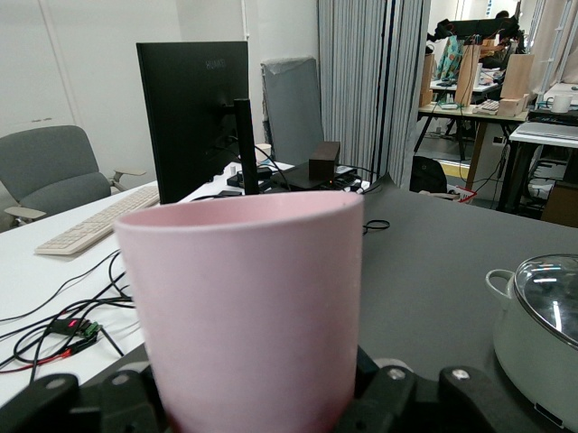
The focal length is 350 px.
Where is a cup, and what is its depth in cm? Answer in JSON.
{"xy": [246, 283], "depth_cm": 9.1}
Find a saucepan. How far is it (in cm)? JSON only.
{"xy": [536, 325], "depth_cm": 43.2}
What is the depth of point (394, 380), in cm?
12.0
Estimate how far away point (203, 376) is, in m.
0.102
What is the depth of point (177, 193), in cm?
76.8
